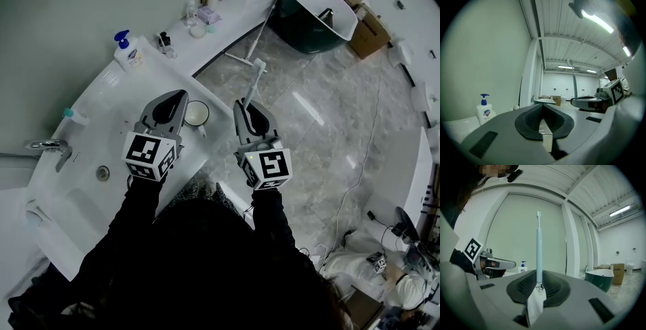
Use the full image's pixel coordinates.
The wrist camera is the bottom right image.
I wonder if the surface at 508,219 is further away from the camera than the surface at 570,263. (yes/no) No
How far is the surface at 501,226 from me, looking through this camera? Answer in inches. 24.6 inches
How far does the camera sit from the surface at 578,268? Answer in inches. 31.9 inches
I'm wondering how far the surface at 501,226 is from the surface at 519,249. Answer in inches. 19.4 inches
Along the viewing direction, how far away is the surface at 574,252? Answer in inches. 32.7 inches
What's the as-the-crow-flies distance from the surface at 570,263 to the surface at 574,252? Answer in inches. 9.3 inches
